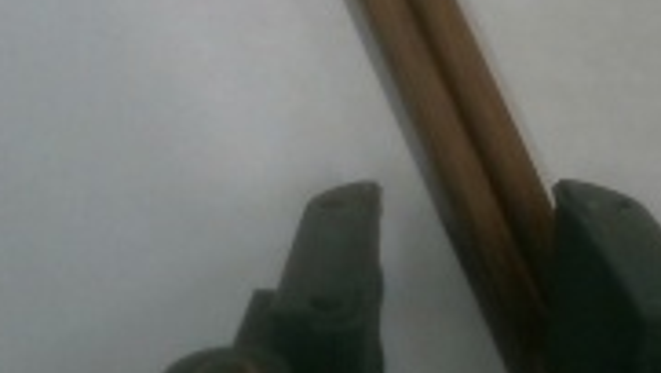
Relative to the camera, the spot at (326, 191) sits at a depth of 4.5 inches.
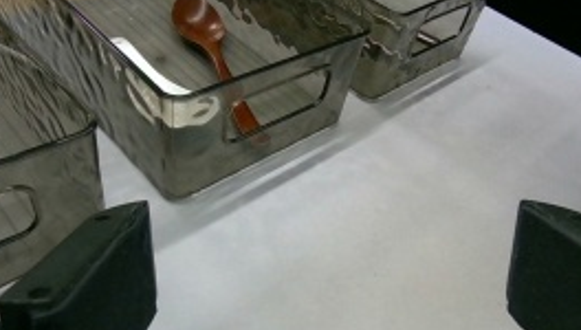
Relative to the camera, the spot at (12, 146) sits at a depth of 11.3 inches.
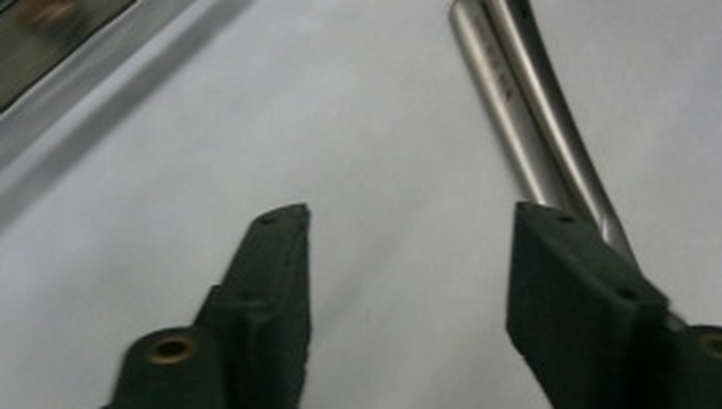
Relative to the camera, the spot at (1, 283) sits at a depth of 5.5 inches.
